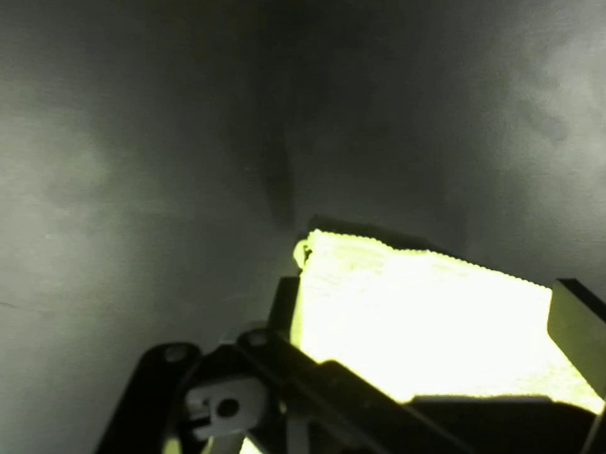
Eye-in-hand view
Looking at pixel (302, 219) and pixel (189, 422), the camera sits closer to pixel (189, 422).
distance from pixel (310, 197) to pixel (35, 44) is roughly 107 millimetres
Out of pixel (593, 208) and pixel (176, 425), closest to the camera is pixel (176, 425).
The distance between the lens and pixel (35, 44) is 165 millimetres.
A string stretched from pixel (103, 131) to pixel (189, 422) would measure 115 millimetres.
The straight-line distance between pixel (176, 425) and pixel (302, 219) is 106 millimetres.
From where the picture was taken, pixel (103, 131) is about 175 millimetres away.
